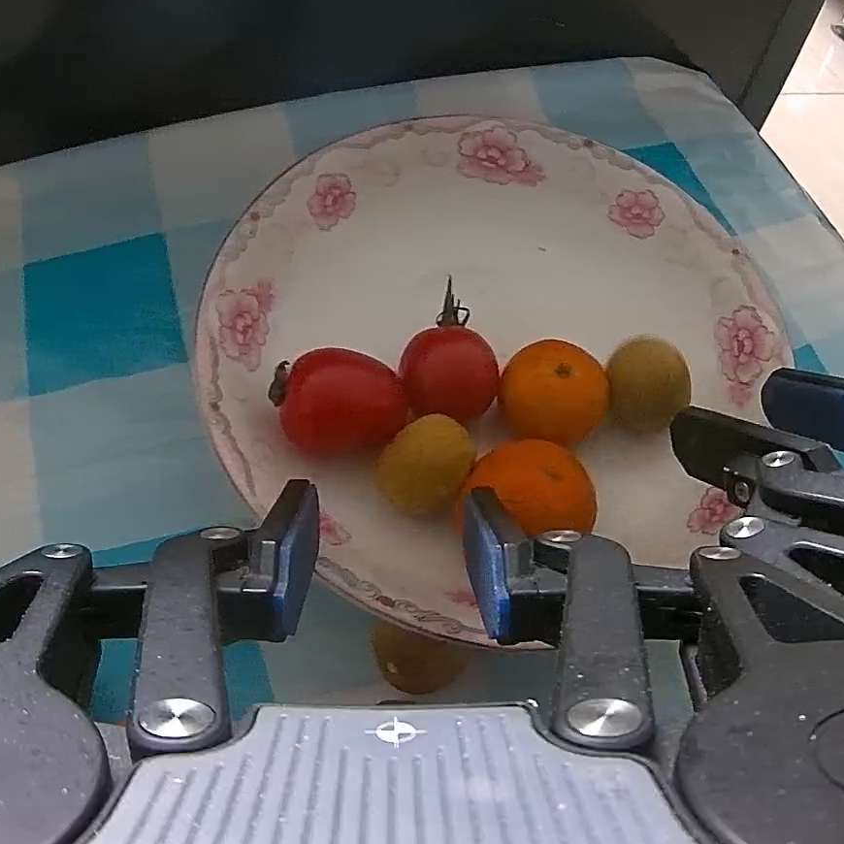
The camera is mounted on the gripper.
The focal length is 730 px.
[INFO] estimated width of the small red tomato near 340,401: 3.4 cm
[INFO] closer: the small red tomato near 340,401 or the white floral-rimmed plate: the small red tomato
